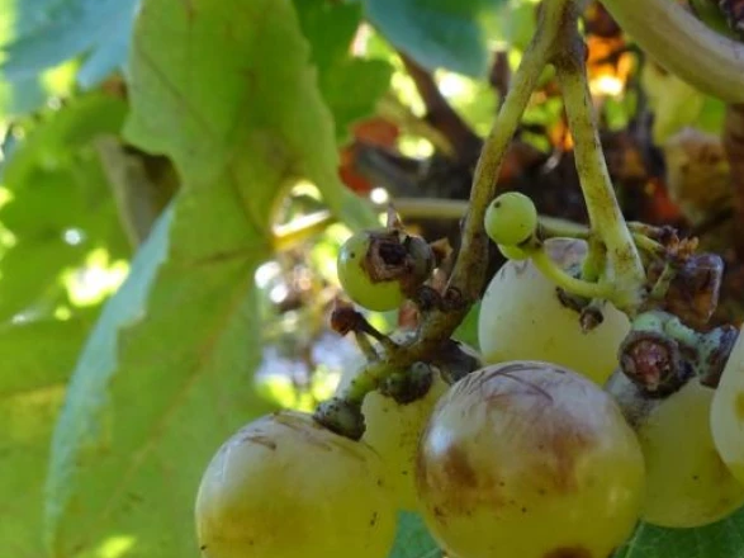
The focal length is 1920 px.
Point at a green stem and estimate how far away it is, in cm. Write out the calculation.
Pixel: (598, 176)
Endpoints: (565, 24), (631, 311)
Size in pixels = √((631 − 565)² + (311 − 24)²) = 294 px
Real size ≈ 2.3 cm
Depth = focal length × real size / size in pixels = 1920 × 2.3 / 294 = 15.0 cm
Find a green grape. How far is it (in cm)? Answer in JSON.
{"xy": [530, 474], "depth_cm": 13.6}
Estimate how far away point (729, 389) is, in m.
0.14
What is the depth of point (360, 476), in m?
0.15
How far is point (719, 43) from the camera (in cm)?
15.5
